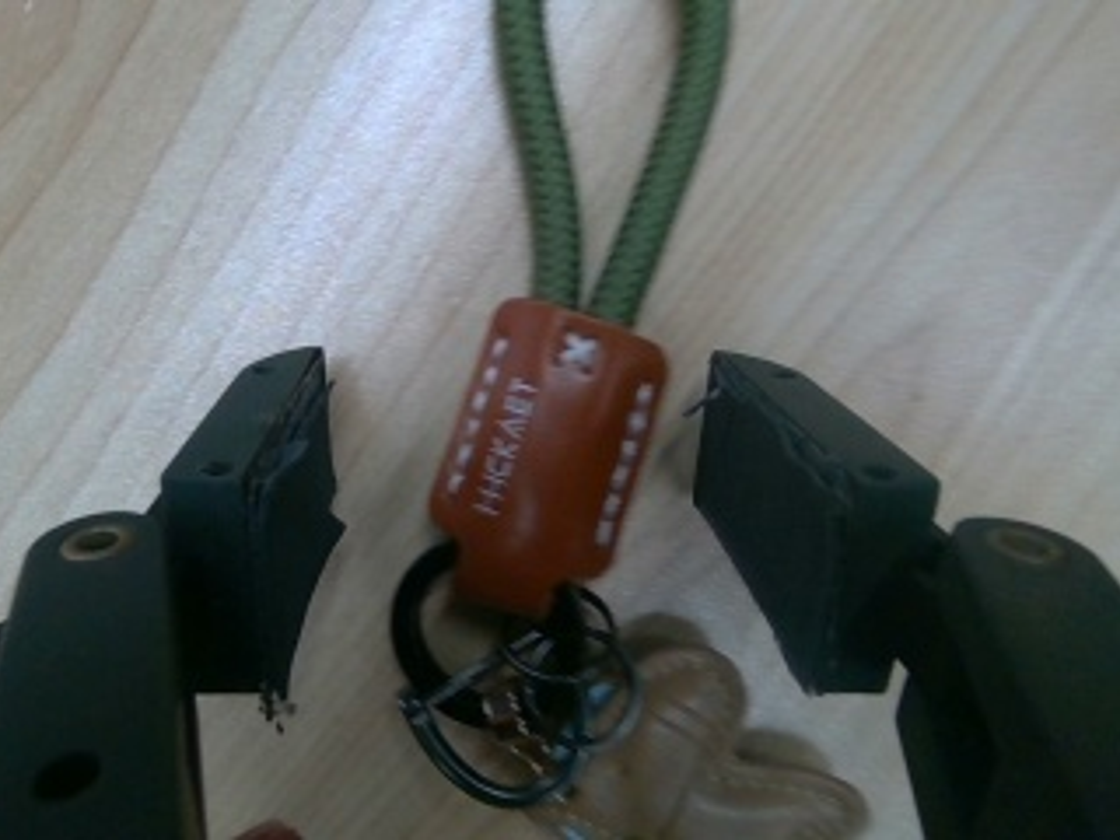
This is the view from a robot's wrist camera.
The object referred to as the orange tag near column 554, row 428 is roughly four centimetres long.
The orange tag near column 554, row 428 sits ten centimetres from the camera.
